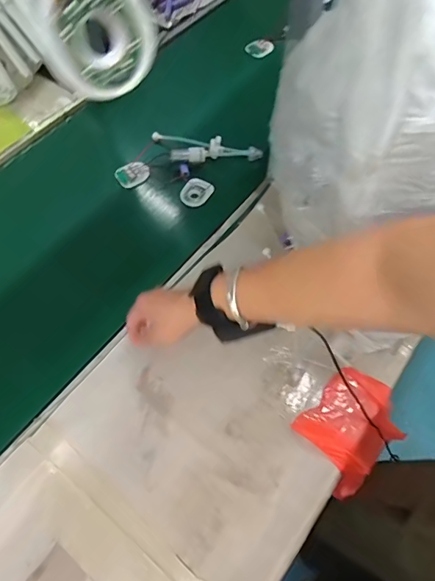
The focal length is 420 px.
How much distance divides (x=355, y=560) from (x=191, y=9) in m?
1.15

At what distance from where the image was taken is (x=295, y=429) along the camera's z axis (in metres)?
0.54

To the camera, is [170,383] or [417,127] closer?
[417,127]

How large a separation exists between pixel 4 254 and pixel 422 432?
3.878 ft

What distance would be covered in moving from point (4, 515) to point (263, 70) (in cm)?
95.3

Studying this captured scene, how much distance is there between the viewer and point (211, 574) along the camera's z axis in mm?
467

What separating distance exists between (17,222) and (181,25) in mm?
579

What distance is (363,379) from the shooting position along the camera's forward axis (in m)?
0.57

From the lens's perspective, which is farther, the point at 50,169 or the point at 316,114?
the point at 50,169

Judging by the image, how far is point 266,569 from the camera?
46.7 cm

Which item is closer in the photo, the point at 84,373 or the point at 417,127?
the point at 417,127

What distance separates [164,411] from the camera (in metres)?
0.56

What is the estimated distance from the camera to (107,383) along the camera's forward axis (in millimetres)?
563

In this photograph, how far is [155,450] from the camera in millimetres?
538

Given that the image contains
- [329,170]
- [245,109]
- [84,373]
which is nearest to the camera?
[329,170]

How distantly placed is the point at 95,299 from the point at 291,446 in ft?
1.46

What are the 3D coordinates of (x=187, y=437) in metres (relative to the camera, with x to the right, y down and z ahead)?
(-0.039, 0.190, 0.545)

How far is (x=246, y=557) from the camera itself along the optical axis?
474mm

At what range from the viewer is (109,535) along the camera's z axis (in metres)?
0.49

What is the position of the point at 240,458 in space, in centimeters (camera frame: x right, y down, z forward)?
(2.9, 21.3, 53.1)

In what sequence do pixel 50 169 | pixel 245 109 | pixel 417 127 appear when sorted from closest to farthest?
pixel 417 127 → pixel 50 169 → pixel 245 109

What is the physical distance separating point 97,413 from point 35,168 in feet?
1.51

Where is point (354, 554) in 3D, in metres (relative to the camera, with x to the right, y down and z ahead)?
(0.208, 0.402, 0.638)
